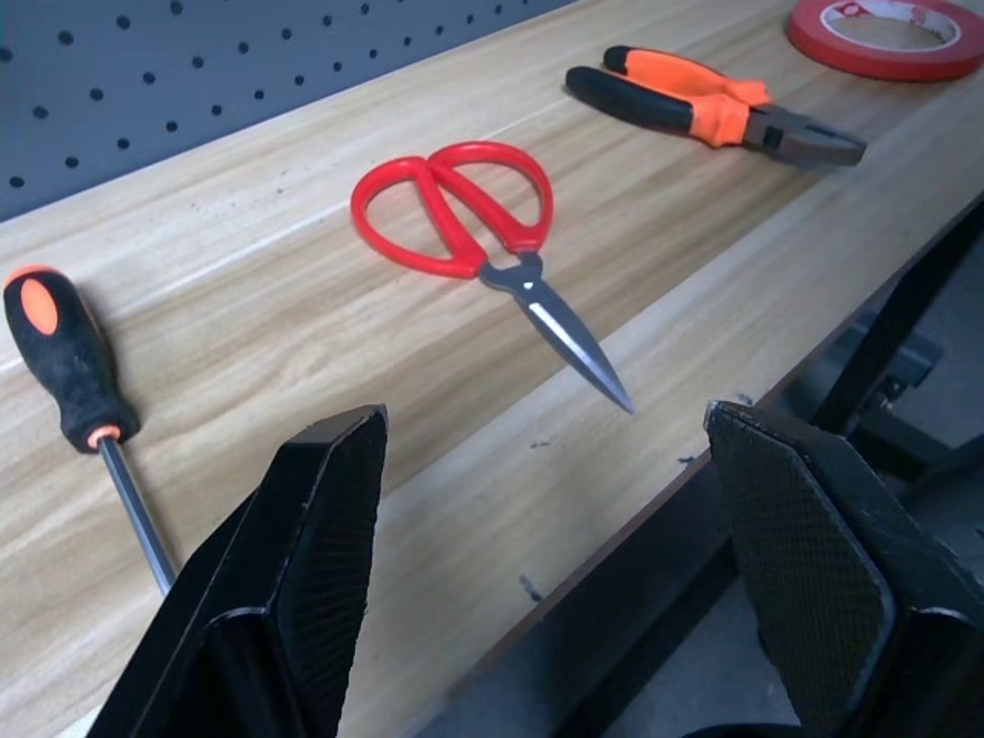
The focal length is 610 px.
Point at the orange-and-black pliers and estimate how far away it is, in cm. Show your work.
Pixel: (651, 88)
Opposite edges: (577, 67), (864, 148)
Apparent span = √((864 − 577)² + (148 − 67)²) = 298 px
Physical span ≈ 15.3 cm
Distance = focal length × physical span / apparent span = 610 × 15.3 / 298 = 31.3 cm
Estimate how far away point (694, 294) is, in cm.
23.9
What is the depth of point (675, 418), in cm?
20.1
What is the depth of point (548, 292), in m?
0.235
